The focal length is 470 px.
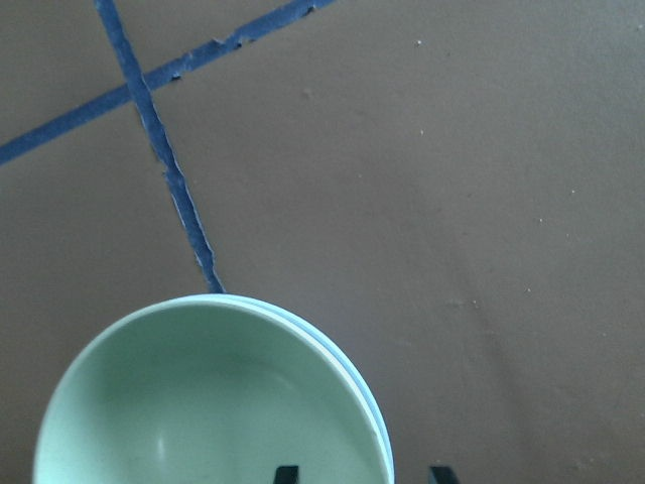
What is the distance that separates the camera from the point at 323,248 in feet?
0.767

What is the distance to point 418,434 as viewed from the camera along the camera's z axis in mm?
227

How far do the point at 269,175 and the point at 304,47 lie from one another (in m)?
0.067

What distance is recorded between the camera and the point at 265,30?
238 mm

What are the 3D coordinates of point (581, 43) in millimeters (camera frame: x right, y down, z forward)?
(122, -93, 220)

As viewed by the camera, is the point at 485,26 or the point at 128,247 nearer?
the point at 485,26

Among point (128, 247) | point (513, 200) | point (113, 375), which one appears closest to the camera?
point (113, 375)

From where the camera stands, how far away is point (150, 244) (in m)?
0.245

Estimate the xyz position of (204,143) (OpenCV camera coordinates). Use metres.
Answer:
(-0.062, -0.050, 0.242)

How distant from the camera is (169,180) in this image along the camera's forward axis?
0.244 metres

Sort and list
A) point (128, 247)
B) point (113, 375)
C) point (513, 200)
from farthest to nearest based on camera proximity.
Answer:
point (128, 247) → point (513, 200) → point (113, 375)

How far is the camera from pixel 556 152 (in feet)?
0.724

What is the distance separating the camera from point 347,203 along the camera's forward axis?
233mm

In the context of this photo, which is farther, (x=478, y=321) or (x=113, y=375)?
(x=478, y=321)

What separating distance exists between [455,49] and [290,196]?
107 millimetres

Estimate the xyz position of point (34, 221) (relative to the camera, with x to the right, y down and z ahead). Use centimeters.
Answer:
(-15.7, -1.0, 25.3)

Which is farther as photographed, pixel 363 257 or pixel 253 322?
pixel 363 257

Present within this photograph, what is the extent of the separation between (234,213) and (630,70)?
202 mm

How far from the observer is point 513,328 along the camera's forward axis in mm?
223

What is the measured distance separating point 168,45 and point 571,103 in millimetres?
203

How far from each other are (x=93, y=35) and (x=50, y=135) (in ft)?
0.192

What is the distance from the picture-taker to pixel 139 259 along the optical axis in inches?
9.67

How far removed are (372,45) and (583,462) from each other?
8.81 inches
